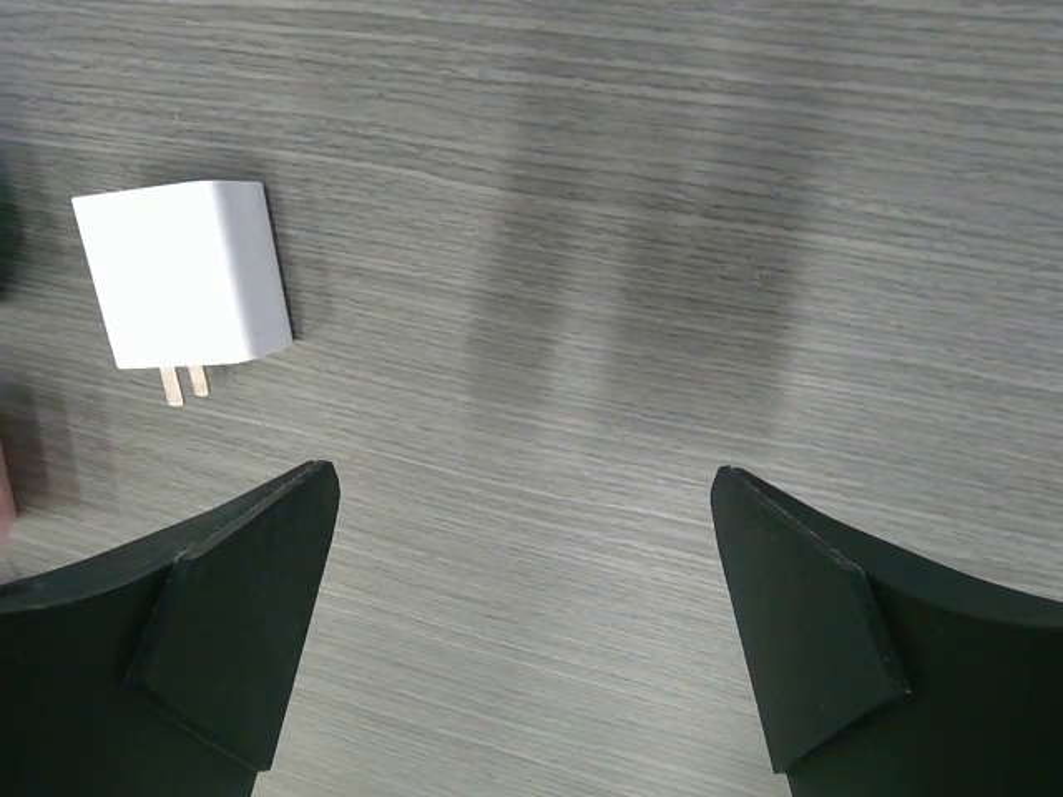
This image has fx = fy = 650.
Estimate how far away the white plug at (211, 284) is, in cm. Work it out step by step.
True span ≈ 5.8 cm
Edges: (100, 306), (277, 271)
Apparent span = √((277 - 100)² + (306 - 271)²) = 180 px
Depth = focal length × true span / apparent span = 650 × 5.8 / 180 = 20.9 cm
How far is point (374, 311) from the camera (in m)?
0.224
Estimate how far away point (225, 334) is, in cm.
20.4
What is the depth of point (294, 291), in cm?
22.8
